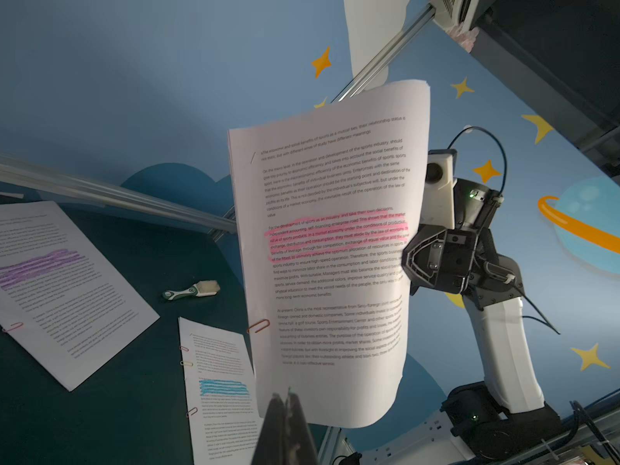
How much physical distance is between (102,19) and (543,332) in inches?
41.94

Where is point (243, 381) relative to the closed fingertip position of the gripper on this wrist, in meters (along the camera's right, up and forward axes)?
(-0.146, -0.269, 0.482)

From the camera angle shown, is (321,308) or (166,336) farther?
(166,336)

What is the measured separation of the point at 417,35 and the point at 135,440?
1110 mm

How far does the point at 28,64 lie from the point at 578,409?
1075 mm

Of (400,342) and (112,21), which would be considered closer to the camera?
(400,342)

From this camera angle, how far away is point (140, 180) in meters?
0.57

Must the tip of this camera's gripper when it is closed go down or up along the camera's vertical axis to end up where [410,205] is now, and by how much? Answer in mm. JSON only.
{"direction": "up", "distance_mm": 79}

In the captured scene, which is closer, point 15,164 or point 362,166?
point 362,166

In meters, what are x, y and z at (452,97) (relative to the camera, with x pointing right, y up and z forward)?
(0.393, 0.351, 0.809)

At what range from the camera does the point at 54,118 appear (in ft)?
1.25

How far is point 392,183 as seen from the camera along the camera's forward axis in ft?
0.78

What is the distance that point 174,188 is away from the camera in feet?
2.17

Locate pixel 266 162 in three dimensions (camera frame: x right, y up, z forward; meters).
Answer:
(-0.042, 0.060, 0.244)

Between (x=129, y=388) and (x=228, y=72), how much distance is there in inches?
22.24

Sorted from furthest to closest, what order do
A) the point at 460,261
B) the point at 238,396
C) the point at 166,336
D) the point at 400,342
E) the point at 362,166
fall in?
the point at 238,396 → the point at 166,336 → the point at 460,261 → the point at 400,342 → the point at 362,166

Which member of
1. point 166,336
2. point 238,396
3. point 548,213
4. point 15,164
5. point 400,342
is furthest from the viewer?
point 548,213

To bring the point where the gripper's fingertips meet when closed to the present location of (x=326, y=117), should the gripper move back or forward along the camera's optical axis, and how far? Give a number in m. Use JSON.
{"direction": "forward", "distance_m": 0.147}

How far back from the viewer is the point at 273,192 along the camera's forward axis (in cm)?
24.5

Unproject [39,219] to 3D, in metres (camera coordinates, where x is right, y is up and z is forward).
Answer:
(-0.473, 0.022, 0.412)

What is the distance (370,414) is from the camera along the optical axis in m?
0.26

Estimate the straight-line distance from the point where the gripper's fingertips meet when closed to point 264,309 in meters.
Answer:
0.17

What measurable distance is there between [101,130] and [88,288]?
0.26 meters

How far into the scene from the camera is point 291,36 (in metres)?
0.58

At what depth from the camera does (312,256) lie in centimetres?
24.6

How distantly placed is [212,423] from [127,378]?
17.2 centimetres

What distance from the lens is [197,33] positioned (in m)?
0.45
